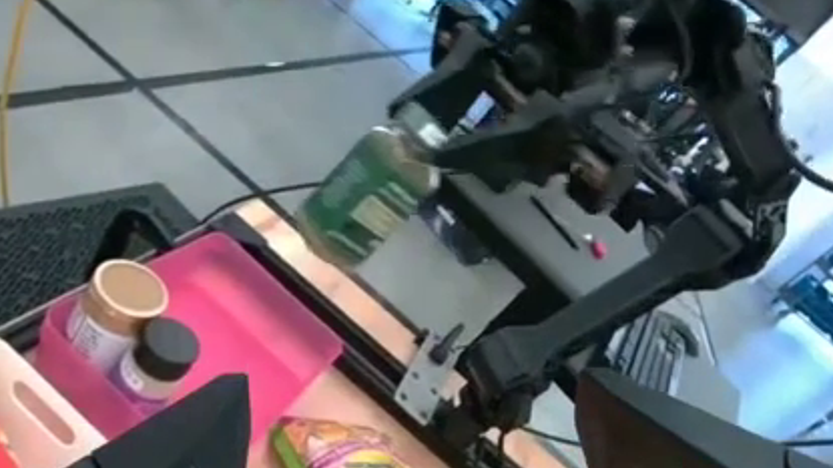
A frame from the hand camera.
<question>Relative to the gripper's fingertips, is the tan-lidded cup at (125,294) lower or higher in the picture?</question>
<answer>Higher</answer>
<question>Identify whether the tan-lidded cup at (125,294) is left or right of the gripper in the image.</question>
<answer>Left</answer>
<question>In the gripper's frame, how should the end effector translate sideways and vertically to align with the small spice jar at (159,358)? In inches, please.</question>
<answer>5.8 in left and 6.1 in down</answer>
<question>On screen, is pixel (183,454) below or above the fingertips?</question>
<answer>Below</answer>
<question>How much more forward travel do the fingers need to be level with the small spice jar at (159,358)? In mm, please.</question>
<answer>Approx. 318 mm</answer>
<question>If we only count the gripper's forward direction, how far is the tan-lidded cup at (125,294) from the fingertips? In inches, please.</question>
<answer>Approx. 14.0 in</answer>
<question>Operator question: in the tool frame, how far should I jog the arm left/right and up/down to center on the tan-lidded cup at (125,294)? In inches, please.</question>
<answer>7.1 in left and 4.8 in down</answer>
